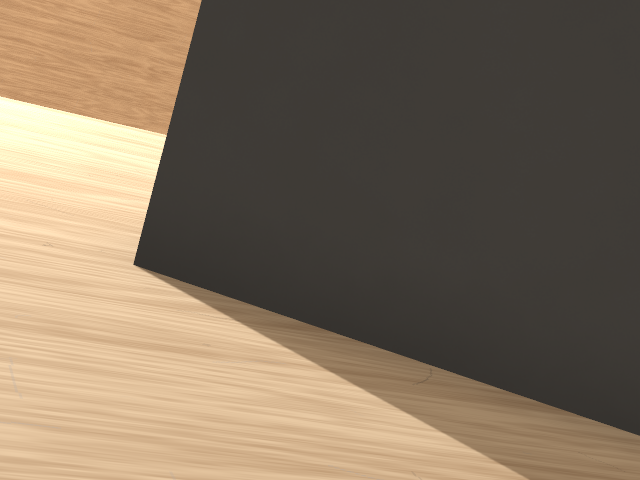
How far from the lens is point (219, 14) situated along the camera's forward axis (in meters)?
0.43

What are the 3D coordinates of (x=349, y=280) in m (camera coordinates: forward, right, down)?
(0.429, 0.011, 0.015)

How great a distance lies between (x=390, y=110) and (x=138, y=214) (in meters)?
0.17

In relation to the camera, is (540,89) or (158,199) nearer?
(540,89)

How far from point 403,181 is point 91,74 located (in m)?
2.85

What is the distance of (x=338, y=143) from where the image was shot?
0.42 metres

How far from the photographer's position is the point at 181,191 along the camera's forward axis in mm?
439

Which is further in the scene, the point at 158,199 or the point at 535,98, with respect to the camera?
the point at 158,199

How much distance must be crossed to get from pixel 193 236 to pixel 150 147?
33.5 cm

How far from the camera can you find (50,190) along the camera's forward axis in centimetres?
54.0

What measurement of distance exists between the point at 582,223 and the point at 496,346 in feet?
0.18

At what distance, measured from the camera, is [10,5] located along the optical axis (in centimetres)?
303.4

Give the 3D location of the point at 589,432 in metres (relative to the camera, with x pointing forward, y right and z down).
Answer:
(0.399, 0.095, 0.068)

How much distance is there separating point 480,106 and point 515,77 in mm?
16

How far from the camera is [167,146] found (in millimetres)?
438

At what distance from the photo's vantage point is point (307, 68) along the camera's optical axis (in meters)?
0.42

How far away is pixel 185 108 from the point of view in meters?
0.43

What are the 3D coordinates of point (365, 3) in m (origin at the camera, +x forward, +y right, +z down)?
(0.415, 0.017, -0.087)

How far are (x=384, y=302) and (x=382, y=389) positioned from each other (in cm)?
5.5

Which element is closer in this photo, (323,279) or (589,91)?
(589,91)

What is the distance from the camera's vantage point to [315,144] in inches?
16.76
